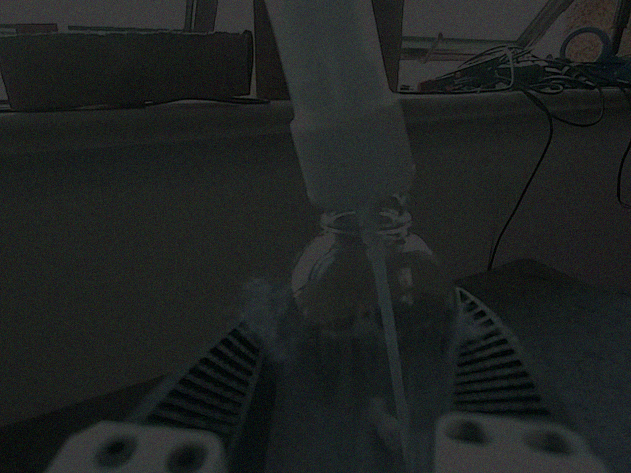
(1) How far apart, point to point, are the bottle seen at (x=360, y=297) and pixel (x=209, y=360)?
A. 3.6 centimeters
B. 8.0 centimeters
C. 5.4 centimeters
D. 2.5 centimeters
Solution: A
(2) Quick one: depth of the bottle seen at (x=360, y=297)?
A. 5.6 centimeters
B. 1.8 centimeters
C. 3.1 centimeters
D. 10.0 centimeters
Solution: D
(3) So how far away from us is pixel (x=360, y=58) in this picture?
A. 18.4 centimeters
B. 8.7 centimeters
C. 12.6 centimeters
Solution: B
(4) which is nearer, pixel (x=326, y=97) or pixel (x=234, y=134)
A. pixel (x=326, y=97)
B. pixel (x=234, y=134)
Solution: A
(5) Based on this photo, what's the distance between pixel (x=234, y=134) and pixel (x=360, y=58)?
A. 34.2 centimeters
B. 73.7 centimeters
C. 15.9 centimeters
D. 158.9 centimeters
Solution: A
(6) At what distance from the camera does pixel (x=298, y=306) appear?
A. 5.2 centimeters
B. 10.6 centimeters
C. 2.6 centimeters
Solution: B
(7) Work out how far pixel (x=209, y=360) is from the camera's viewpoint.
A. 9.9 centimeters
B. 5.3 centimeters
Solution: A
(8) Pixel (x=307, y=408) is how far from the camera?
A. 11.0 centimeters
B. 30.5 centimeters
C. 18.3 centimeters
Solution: A
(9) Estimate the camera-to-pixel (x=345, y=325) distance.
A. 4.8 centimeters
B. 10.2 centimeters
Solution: B
